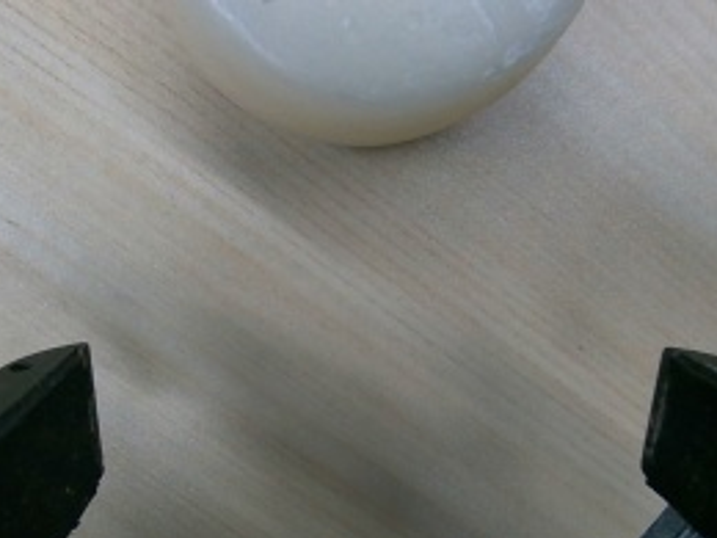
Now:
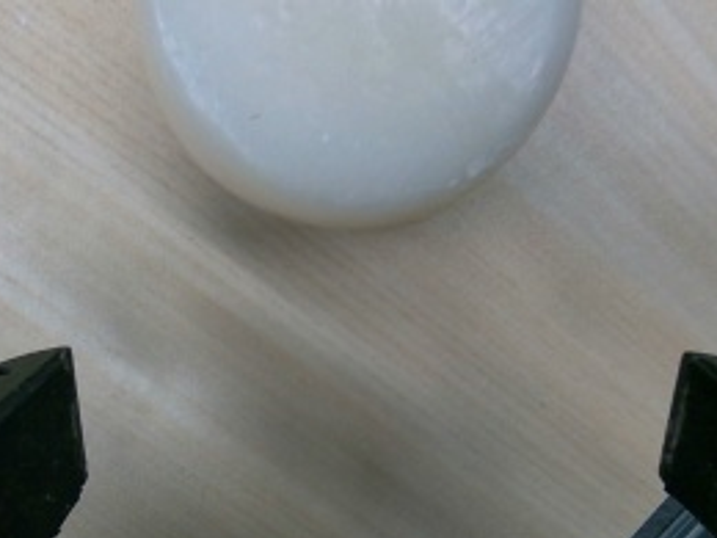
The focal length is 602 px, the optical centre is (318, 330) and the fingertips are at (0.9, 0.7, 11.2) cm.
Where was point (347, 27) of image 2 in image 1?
out of view
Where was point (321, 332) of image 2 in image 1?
[345, 273]
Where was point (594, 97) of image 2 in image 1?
[627, 9]
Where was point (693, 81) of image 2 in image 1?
out of view
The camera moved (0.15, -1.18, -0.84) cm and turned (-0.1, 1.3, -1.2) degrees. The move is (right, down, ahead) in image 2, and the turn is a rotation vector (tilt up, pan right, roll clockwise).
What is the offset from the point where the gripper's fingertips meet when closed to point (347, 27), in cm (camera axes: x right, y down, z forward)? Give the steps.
In image 1: out of view, so can't triangulate
Depth by eye ~ 7.7 cm
Right of the camera = (x - centre x) * depth / focal length = (347 - 318) * 7.7 / 602 = 0.4 cm
Down from the camera = (y - centre y) * depth / focal length = (27 - 330) * 7.7 / 602 = -3.9 cm
Offset = (right, down, depth) - fingertips = (0.4, -3.9, 7.7) - (0.9, 0.7, 11.2) = (-0.5, -4.6, -3.5) cm
Is that point where the fingertips would close? no
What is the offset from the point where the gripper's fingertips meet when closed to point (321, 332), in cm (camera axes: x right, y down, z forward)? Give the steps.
In image 1: (345, 273)
Lens distortion: small
Without the rotation = (345, 273) rotated by (0.1, -1.3, 1.2) degrees = (333, 272)
Parallax in y = 272 - 332 = -60 px
Pixels from centre = 272 - 330 = -58 px
Depth = (focal length * move down - pixels from centre * move ahead) / parallax = (602 * (-1.18) - (-58) * (-0.84)) / (-60) = (-710.36 - 48.72) / (-60) = -759.08 / (-60) = 12.7 cm
Right of the camera = (x - centre x) * depth / focal length = (321 - 318) * 12.7 / 602 = 0.1 cm
Down from the camera = (y - centre y) * depth / focal length = (332 - 330) * 12.7 / 602 = 0.0 cm
Offset = (right, down, depth) - fingertips = (0.1, 0.0, 12.7) - (0.9, 0.7, 11.2) = (-0.8, -0.7, 1.5) cm
Is that point where the fingertips would close? no
